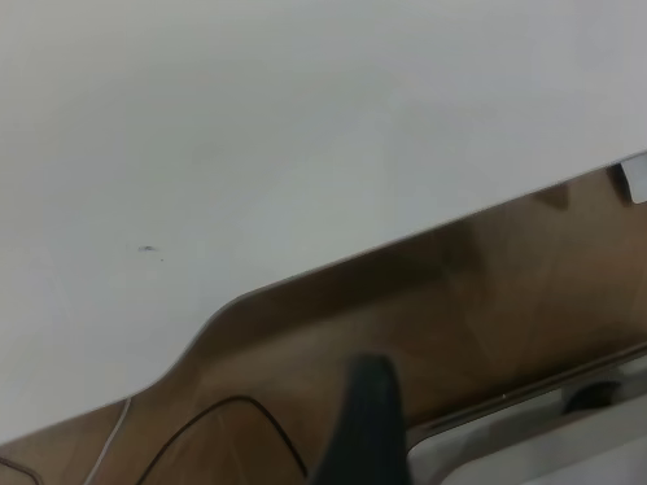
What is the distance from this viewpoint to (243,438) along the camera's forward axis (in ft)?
3.552

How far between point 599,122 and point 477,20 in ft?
0.247

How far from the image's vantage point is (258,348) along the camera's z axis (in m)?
1.105

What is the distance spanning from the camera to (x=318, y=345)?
3.649 feet

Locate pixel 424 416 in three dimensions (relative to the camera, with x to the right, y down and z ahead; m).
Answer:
(0.139, 0.240, 1.105)

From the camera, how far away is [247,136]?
36.2 cm

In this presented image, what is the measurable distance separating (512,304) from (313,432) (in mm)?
336

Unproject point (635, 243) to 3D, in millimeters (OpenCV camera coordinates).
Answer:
(455, 1, 1181)

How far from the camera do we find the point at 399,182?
0.365 m

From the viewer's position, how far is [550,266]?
3.809ft

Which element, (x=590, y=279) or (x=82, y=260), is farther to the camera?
(x=590, y=279)

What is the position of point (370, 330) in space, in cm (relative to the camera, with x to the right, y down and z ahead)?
(6.6, 12.3, 112.2)

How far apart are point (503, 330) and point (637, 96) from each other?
2.573ft

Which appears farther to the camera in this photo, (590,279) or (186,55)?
(590,279)

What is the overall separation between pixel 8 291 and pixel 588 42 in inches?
11.43

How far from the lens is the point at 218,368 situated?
1.096m

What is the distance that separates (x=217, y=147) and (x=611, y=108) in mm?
187

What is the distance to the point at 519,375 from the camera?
112.7 cm

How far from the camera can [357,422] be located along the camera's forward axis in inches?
4.13

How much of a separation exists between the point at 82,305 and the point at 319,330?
0.791 meters

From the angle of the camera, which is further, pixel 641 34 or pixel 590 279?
pixel 590 279
